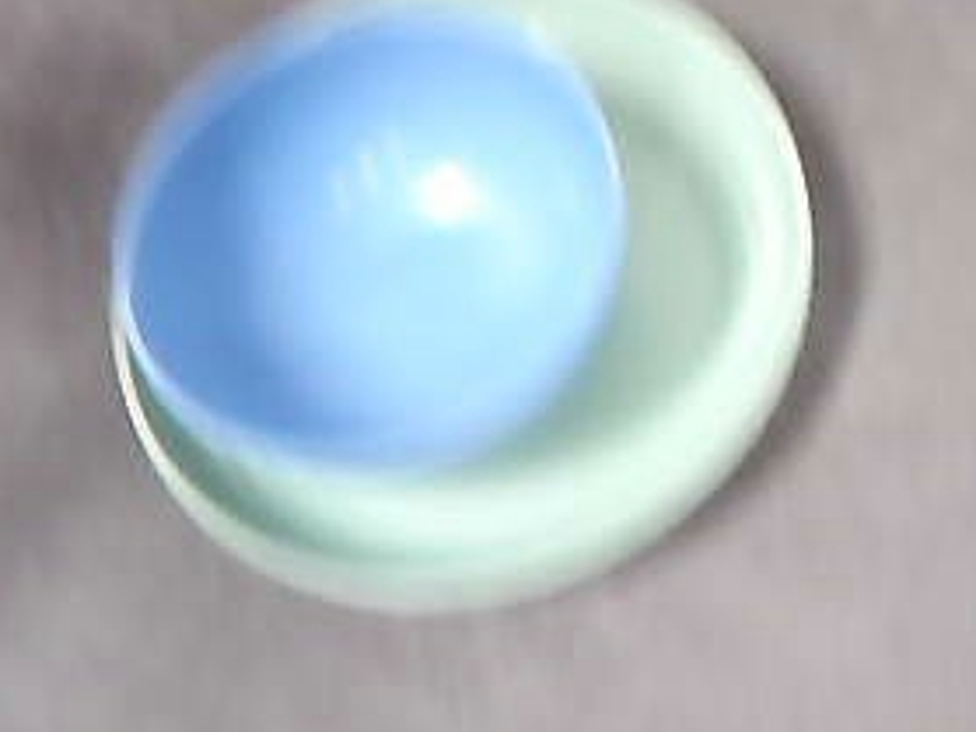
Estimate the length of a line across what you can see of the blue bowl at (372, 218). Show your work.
Actual size ≈ 13.5 cm
Edge pixels: (117, 234), (624, 234)
Size in pixels = 624 − 117 = 507 px
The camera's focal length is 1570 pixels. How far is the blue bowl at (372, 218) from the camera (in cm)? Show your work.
Depth = focal length × actual size / size in pixels = 1570 × 13.5 / 507 = 41.8 cm
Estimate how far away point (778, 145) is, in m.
0.441
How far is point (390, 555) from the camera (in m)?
0.433
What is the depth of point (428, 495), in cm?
43.9
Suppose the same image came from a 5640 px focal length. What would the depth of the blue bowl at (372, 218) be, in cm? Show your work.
Depth = focal length × actual size / size in pixels = 5640 × 13.5 / 507 = 150.2 cm
